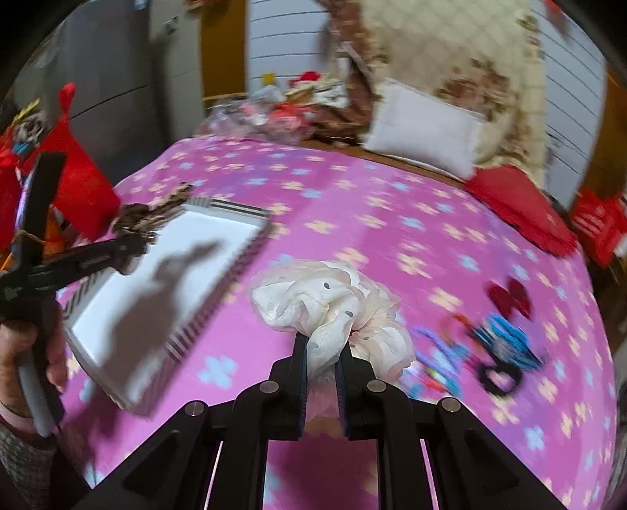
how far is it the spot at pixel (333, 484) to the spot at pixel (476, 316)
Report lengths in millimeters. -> That's roughly 276 millimeters.
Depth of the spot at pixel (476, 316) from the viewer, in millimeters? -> Looks like 282 millimeters.
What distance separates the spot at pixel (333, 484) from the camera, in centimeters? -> Close to 15.7 centimeters.
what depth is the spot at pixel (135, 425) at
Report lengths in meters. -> I'd estimate 0.168 meters.
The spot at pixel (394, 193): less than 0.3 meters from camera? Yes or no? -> no
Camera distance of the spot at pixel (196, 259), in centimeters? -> The camera is 32.7 centimeters from the spot at pixel (196, 259).
